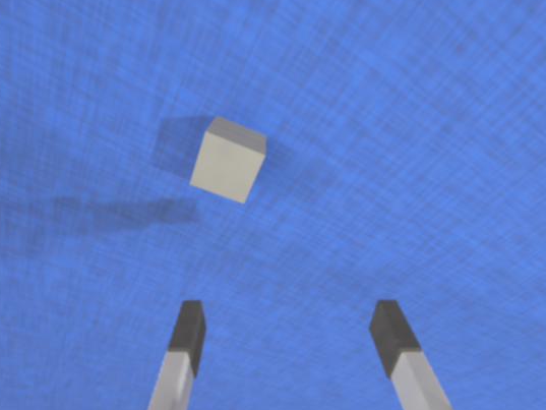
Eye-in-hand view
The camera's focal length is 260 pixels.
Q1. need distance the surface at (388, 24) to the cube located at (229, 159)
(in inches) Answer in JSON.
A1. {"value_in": 4.5}

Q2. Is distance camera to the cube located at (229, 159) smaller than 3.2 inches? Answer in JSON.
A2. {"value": false}

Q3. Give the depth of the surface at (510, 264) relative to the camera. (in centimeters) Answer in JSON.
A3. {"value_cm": 24.6}

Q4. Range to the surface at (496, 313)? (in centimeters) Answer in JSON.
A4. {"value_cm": 28.4}

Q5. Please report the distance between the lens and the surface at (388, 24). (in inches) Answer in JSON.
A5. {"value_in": 5.7}

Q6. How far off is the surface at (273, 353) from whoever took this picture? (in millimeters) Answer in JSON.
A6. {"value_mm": 326}

